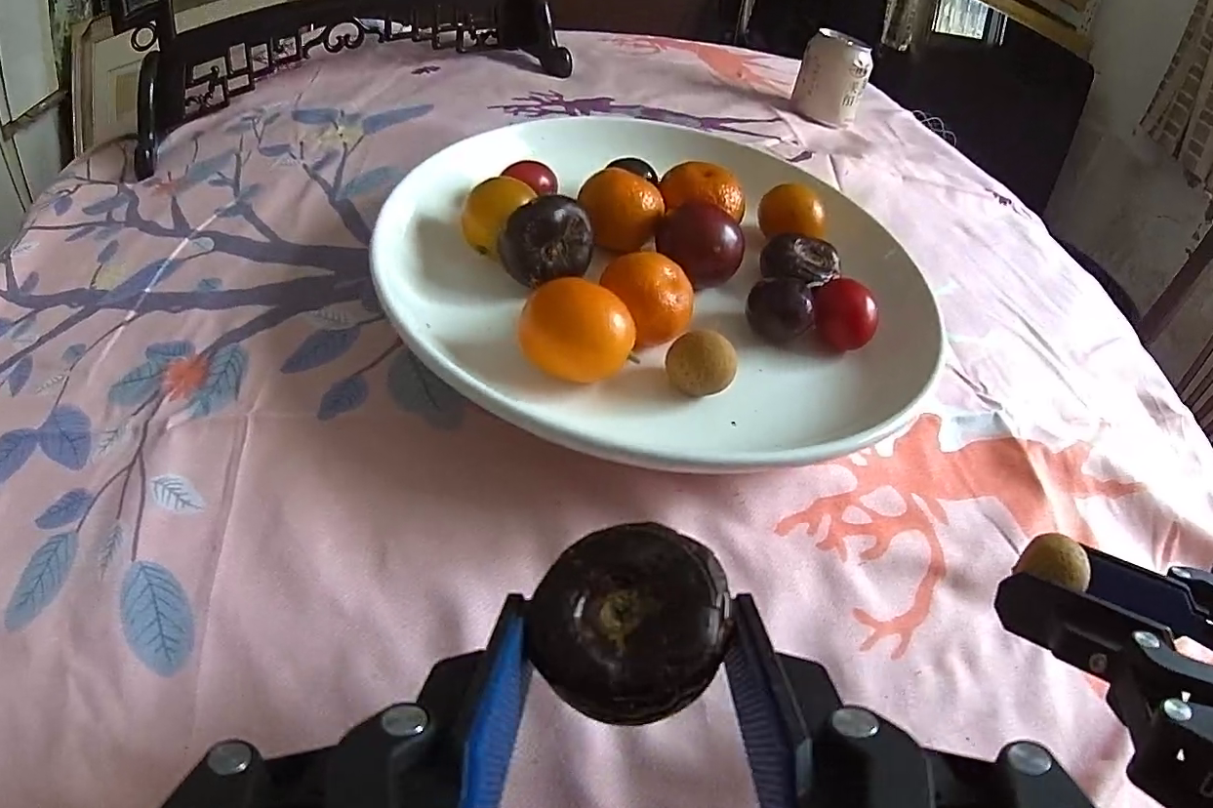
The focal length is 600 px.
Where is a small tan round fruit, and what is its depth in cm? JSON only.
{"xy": [700, 362], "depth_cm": 21.3}
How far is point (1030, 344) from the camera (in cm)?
30.5
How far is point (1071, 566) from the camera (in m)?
0.14
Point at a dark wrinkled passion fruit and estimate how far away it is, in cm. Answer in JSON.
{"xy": [628, 618], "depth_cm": 11.0}
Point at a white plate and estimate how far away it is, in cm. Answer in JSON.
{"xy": [797, 406], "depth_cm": 23.0}
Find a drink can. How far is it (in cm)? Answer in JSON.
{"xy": [834, 71], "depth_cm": 44.3}
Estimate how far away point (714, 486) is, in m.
0.21
